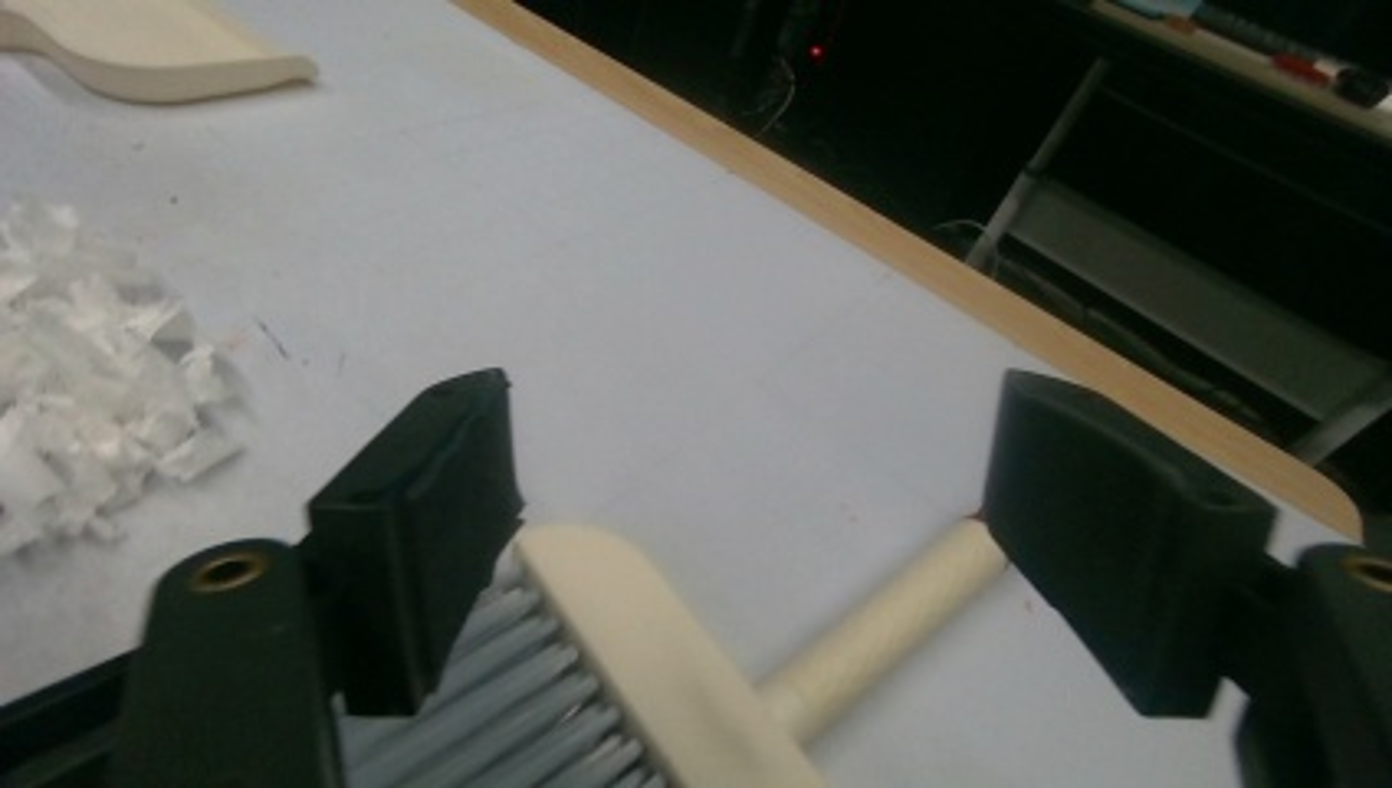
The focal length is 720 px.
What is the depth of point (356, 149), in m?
0.358
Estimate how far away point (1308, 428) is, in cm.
142.3
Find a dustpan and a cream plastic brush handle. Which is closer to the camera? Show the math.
Dustpan: pixel (175, 41), depth: about 38.3 cm
Cream plastic brush handle: pixel (851, 655), depth: about 22.6 cm
Depths: 22.6 < 38.3
Answer: cream plastic brush handle
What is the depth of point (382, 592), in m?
0.067
